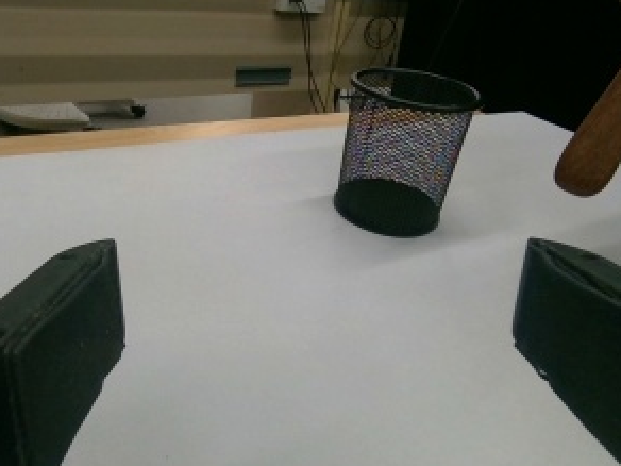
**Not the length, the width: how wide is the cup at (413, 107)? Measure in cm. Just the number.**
7.4

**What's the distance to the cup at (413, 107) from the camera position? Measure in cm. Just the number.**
28.2

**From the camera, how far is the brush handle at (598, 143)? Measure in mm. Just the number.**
266

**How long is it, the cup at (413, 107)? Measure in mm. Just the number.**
126

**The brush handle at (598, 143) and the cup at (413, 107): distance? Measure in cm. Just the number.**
10.7

